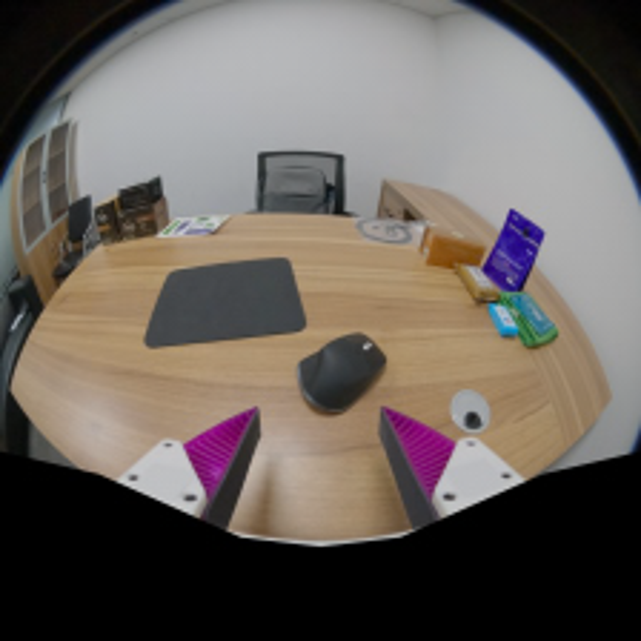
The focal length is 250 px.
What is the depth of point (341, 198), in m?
1.115
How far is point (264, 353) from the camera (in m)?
0.326
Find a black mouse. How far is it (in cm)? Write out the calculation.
Location: (333, 379)
Edge pixels: (320, 351), (361, 391)
Apparent size = sqrt((361 - 320)**2 + (391 - 351)**2) = 57 px
True size ~ 6.4 cm
Depth = focal length * true size / apparent size = 250 * 6.4 / 57 = 28.1 cm
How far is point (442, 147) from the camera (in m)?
1.289
